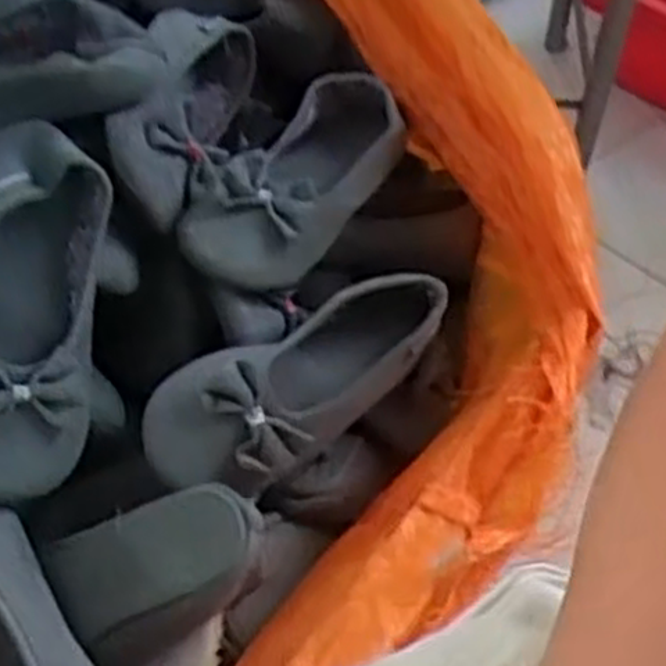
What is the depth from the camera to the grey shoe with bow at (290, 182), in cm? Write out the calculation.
Edges: (204, 275), (390, 91)
True size across the view ≈ 19.1 cm
Apparent size = √((390 − 204)² + (275 − 91)²) = 262 px
Focal length ≈ 1050 px
Distance from the camera = focal length × true size / apparent size = 1050 × 19.1 / 262 = 76.5 cm
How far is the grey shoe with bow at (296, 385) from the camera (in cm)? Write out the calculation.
Edges: (144, 453), (446, 306)
True size across the view ≈ 22.0 cm
Apparent size = √((446 − 144)² + (453 − 306)²) = 336 px
Distance from the camera = focal length × true size / apparent size = 1050 × 22.0 / 336 = 68.8 cm
